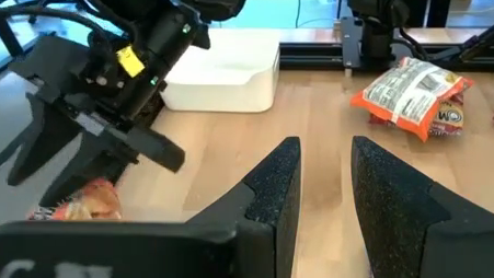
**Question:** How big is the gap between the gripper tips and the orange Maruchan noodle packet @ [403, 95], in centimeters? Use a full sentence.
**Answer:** The orange Maruchan noodle packet @ [403, 95] is located 40.0 centimeters from the end effector's fingertips.

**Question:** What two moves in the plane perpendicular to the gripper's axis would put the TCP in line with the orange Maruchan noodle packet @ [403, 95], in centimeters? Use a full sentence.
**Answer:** The sideways and vertical offset from the gripper's axis to the orange Maruchan noodle packet @ [403, 95] is 14.2 centimeters to the right and 12.0 centimeters down.

